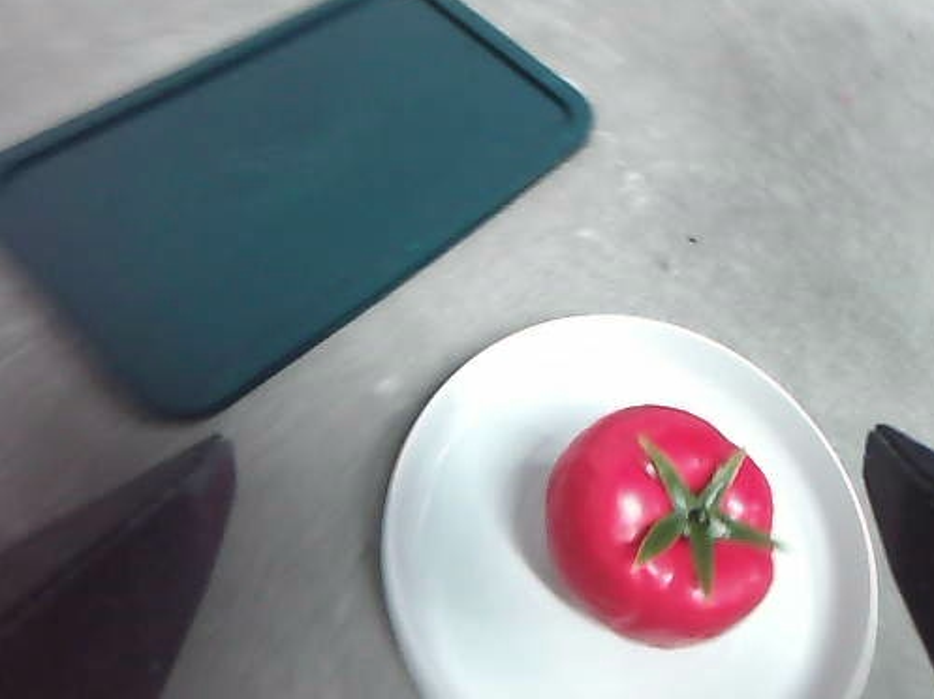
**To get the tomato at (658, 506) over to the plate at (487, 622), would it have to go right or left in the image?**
left

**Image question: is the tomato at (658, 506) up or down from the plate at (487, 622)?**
up

